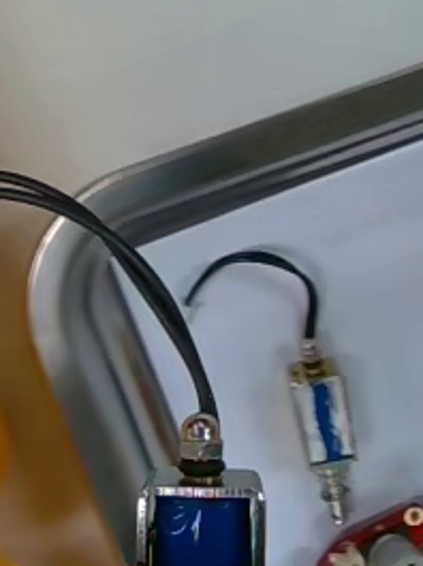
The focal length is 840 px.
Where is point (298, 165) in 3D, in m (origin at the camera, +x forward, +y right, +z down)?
(0.235, 0.024, -0.033)

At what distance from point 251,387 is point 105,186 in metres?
0.08

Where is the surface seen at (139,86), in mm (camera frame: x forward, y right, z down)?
(246, -21, -59)

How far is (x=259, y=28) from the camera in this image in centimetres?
24.5

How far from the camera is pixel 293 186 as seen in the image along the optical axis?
10.05 inches

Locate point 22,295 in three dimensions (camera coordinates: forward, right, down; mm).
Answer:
(257, -58, 3)

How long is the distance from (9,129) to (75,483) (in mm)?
113

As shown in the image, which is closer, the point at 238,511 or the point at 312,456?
the point at 238,511

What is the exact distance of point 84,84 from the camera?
0.24 m

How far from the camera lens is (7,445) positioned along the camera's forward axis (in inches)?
10.53

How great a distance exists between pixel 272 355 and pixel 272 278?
2.5 centimetres

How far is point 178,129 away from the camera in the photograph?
9.81 inches

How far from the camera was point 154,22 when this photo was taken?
0.24m

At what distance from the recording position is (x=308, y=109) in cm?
22.3

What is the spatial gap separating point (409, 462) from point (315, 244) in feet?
0.26

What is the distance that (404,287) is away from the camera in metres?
0.27

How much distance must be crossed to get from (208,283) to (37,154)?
6.5cm

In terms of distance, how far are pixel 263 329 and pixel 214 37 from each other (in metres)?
0.09

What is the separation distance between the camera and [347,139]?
22.7cm
